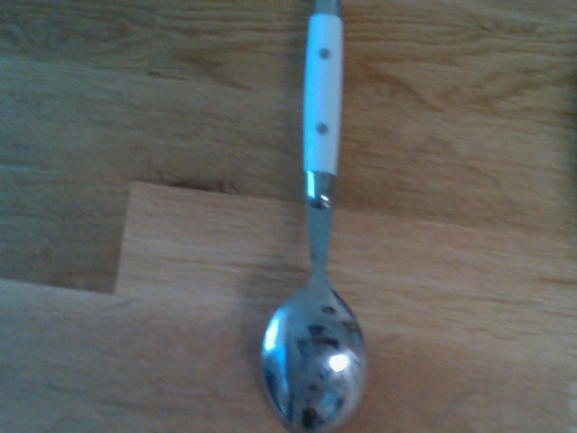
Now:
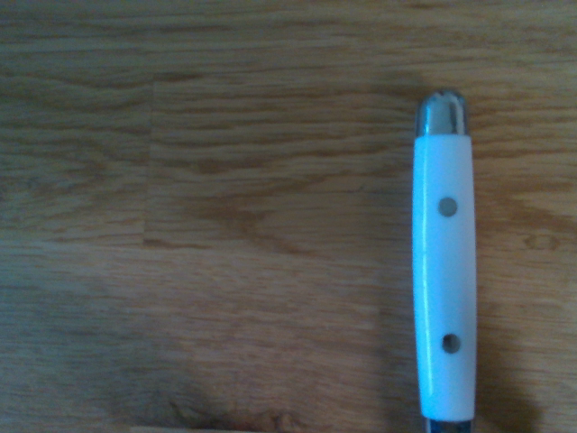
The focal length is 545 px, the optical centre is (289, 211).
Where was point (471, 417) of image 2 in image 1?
[333, 172]
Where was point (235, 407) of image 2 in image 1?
[195, 173]
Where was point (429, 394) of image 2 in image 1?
[306, 160]
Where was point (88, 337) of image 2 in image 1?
[110, 126]
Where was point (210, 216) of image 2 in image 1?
[189, 62]
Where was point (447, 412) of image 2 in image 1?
[318, 166]
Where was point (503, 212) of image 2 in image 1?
[363, 72]
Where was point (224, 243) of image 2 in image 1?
[196, 78]
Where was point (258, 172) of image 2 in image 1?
[220, 38]
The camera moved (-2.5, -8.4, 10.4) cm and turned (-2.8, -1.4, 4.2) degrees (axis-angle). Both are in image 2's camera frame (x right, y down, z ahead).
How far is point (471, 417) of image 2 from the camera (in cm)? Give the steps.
In image 1: (333, 172)
Lens distortion: small
With the camera's turn undone = (333, 172) rotated by (2.8, 1.4, -4.2) degrees = (343, 141)
Disparity in y = 141 - 417 = -276 px
Pixels from centre = 141 - 211 = -70 px
Depth = (focal length × move down - pixels from centre × move ahead) / disparity = (545 × (-8.4) - (-70) × 10.4) / (-276) = (-4578 - (-728)) / (-276) = -3850 / (-276) = 13.9 cm
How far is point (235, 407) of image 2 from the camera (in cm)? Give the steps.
In image 1: (195, 173)
Lens distortion: small
With the camera's turn undone = (195, 173) rotated by (2.8, 1.4, -4.2) degrees = (205, 153)
Disparity in y = 153 - 407 = -254 px
Pixels from centre = 153 - 211 = -58 px
Depth = (focal length × move down - pixels from centre × move ahead) / disparity = (545 × (-8.4) - (-58) × 10.4) / (-254) = (-4578 - (-603.2)) / (-254) = -3974.8 / (-254) = 15.6 cm
